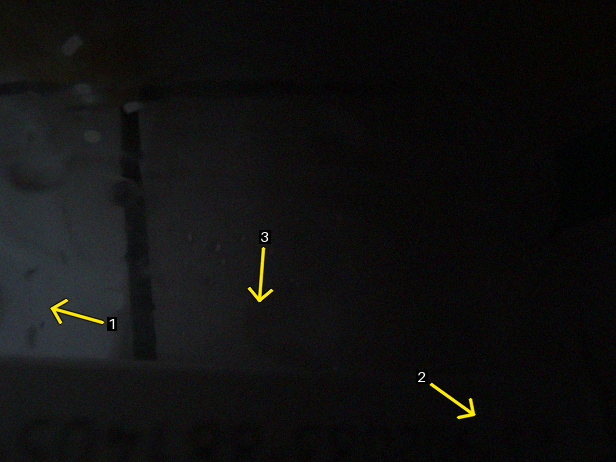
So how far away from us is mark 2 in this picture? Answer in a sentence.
The distance from the camera to mark 2 is 8.5 centimetres.
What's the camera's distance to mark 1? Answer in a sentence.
The z-distance from the camera to mark 1 is 7.6 centimetres.
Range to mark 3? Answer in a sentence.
The camera is separated from mark 3 by 8.5 centimetres.
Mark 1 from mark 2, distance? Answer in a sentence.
The estimated distance from mark 2 to mark 1 is 8.4 centimetres.
